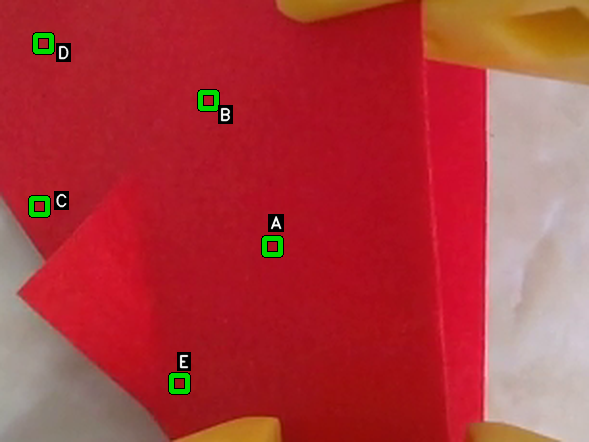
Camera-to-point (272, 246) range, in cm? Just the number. 10.0
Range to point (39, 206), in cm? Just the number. 13.1
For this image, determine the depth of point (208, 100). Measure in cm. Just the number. 10.2
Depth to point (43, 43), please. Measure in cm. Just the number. 12.2
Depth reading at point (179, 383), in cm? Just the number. 11.9
